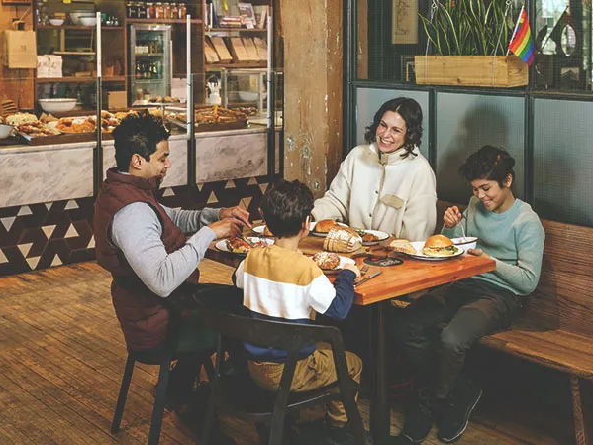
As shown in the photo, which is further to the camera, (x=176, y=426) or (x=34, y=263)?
(x=34, y=263)

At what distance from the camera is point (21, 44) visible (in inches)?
292

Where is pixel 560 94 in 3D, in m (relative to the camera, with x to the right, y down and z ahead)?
(1.15, -0.56, 4.02)

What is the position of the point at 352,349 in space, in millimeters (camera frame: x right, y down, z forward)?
(269, 605, 4404)

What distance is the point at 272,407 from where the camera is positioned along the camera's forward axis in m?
2.90

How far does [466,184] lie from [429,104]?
1.47ft

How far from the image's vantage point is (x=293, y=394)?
9.70 ft

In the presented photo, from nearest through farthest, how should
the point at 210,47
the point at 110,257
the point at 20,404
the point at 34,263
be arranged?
the point at 110,257 < the point at 20,404 < the point at 34,263 < the point at 210,47

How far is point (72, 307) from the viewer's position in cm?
557

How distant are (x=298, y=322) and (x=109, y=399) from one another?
1.51m

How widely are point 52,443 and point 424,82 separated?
2422mm

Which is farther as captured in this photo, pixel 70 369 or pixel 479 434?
pixel 70 369

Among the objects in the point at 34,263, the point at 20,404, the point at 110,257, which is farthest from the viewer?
the point at 34,263

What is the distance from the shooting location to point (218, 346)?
3.01 metres

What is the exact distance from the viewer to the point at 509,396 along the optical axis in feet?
13.4

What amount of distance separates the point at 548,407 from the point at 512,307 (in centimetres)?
54

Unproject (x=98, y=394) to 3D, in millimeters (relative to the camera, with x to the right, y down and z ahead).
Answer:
(-896, 780, 4171)

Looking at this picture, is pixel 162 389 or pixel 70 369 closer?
pixel 162 389

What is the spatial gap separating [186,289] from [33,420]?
3.14ft

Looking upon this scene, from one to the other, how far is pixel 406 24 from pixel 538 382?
6.20ft

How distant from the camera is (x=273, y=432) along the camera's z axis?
2.83m

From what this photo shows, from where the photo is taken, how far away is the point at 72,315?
17.7 feet

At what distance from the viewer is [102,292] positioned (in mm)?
5907
